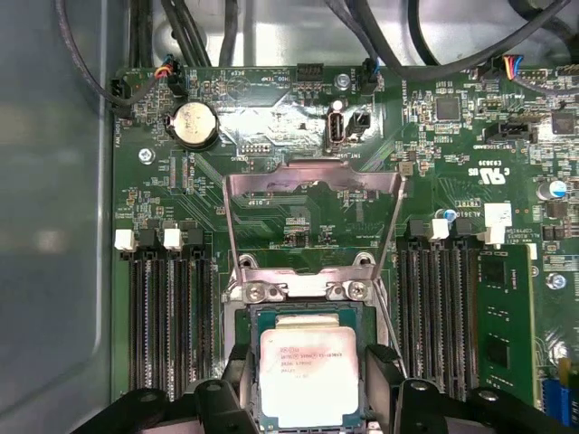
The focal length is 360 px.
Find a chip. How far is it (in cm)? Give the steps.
Location: (447, 104)
Edge pixels: (436, 108), (460, 108)
Apparent size = 460 − 436 = 24 px
True size ≈ 1.2 cm
Distance = focal length × true size / apparent size = 360 × 1.2 / 24 = 18.0 cm
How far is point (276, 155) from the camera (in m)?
0.172
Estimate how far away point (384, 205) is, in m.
0.172
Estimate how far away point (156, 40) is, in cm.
19.1
